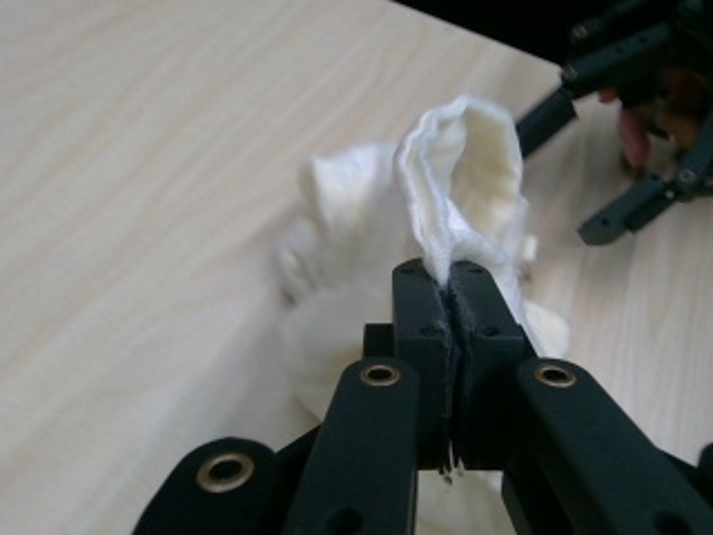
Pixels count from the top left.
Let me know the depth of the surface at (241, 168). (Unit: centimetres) Around 24.6 cm.
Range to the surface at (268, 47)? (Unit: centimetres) About 31.2 cm from the camera.
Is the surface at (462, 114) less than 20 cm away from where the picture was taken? yes
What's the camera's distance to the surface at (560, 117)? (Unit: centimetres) About 24.1 cm from the camera.
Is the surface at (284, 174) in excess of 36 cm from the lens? no
